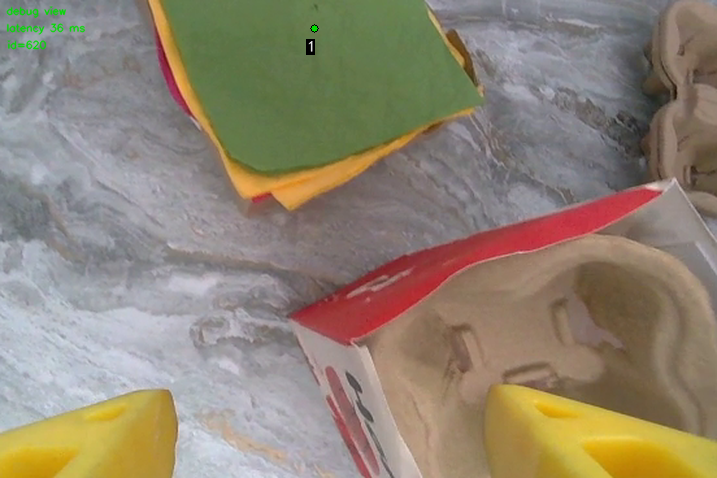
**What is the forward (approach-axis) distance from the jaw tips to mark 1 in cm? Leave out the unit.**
33.5

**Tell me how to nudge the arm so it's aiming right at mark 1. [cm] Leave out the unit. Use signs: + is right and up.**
(-1.0, +3.9)

